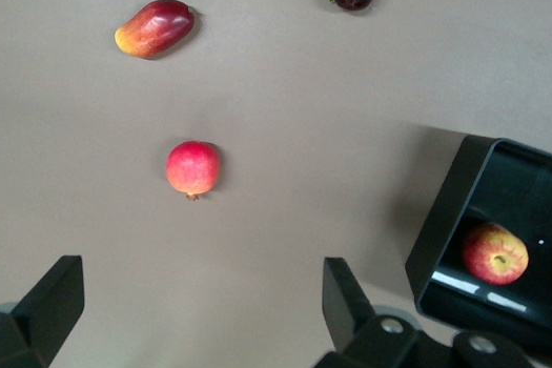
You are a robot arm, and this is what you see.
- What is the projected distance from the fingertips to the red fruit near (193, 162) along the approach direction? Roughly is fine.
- around 411 mm
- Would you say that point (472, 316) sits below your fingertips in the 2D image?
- yes
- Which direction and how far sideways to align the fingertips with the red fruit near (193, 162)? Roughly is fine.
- 39 mm to the left
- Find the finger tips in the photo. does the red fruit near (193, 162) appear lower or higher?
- higher
